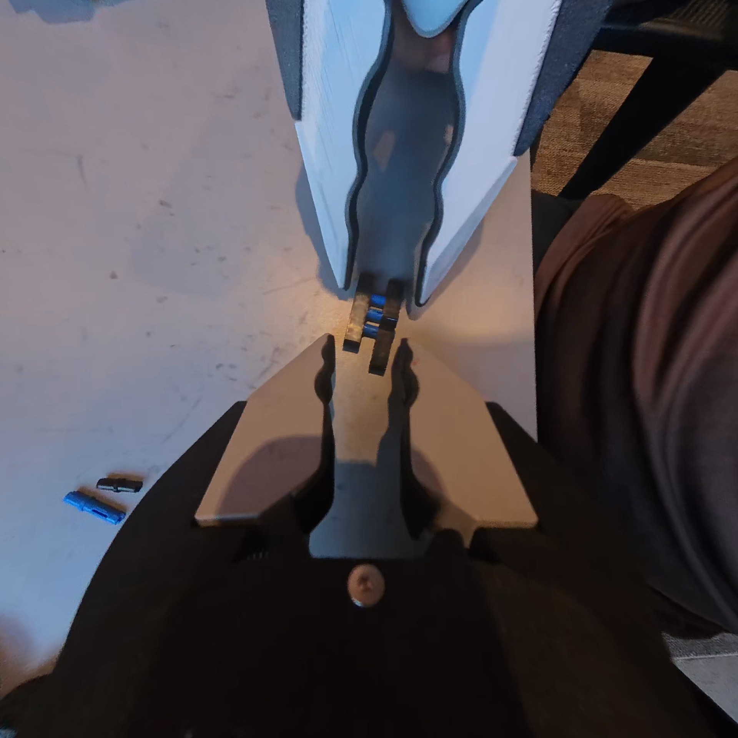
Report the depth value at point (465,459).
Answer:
7.6 centimeters
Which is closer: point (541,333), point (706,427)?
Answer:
point (706,427)
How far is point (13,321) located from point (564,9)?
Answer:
23.5 centimeters
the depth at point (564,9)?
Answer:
8.4 centimeters
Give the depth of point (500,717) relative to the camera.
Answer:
3.8 centimeters
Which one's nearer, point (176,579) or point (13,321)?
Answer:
point (176,579)
